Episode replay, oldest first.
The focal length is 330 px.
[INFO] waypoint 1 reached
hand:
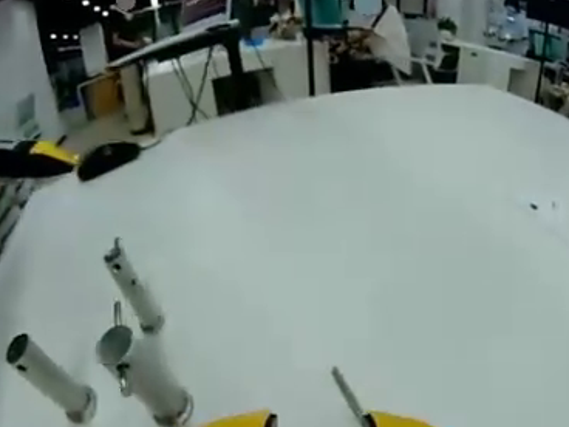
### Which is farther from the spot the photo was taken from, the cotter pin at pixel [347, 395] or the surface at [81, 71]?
surface at [81, 71]

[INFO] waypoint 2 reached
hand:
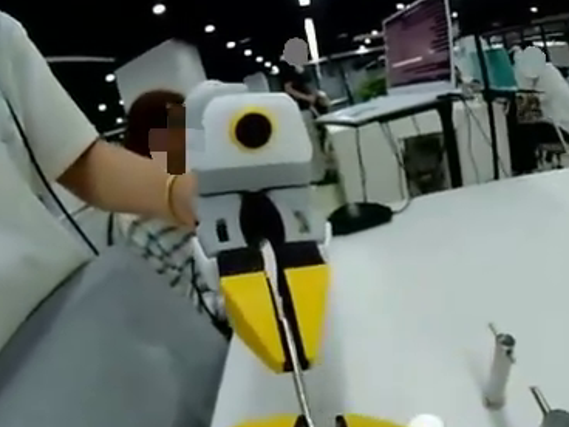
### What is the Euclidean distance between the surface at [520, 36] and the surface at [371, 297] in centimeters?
612.8

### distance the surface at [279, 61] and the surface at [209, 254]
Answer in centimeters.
566.0

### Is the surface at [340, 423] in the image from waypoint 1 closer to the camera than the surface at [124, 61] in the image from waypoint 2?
yes

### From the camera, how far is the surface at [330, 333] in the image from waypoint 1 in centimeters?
18.4

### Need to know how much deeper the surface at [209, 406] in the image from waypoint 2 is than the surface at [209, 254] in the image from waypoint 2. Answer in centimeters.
11.2

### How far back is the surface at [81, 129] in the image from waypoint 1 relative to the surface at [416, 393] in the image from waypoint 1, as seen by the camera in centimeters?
428.8

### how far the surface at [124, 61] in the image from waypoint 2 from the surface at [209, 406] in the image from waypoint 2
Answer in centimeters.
511.2

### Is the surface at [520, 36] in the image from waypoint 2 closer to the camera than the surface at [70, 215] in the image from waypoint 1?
no

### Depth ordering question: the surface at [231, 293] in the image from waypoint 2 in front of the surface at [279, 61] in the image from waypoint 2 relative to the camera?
yes

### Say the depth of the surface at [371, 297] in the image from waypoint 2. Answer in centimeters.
33.8

